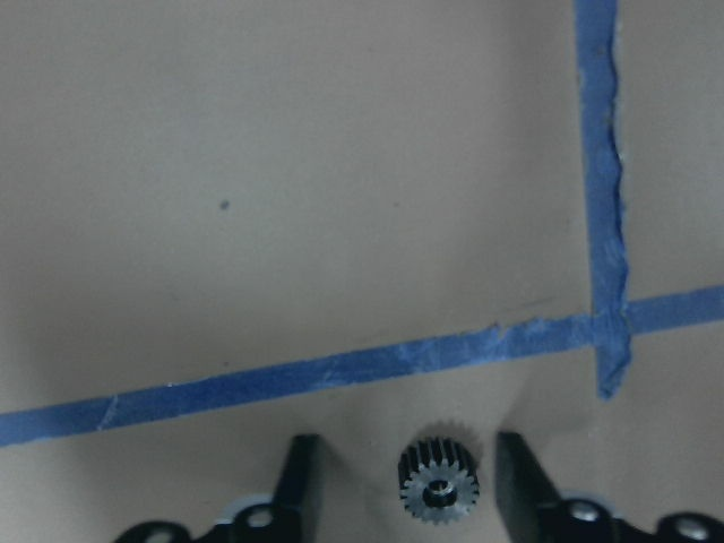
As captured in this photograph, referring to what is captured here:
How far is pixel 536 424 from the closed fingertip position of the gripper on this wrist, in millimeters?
41

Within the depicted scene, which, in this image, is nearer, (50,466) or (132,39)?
(132,39)

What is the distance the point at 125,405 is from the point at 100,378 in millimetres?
10

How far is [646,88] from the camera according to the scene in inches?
4.86

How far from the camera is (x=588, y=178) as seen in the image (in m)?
0.129

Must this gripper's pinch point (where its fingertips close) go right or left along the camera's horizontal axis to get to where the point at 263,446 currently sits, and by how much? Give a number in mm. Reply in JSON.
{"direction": "left", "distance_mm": 42}

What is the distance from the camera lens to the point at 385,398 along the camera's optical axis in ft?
0.481

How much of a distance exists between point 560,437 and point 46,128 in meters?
0.158

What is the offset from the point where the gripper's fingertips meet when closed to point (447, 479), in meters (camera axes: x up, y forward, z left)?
(0.001, -0.016, -0.010)

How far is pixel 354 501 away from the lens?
0.157 m

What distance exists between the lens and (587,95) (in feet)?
0.406

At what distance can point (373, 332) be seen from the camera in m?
0.141

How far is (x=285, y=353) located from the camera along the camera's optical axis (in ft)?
0.468

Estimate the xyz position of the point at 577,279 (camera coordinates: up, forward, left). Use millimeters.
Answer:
(-2, 137, -55)

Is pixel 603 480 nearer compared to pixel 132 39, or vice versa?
pixel 132 39

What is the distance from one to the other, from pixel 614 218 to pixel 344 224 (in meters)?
0.068

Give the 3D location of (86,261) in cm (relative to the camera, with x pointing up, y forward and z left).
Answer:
(0.2, 13.5, 7.2)

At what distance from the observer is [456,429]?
0.150 m

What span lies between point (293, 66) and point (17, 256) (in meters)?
0.086

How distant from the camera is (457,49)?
0.121 metres

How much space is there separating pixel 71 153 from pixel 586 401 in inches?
5.91

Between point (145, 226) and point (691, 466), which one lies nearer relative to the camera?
point (145, 226)

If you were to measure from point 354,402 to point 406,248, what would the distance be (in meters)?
0.047

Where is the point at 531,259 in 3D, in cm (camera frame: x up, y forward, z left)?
(0.3, 13.5, -4.2)
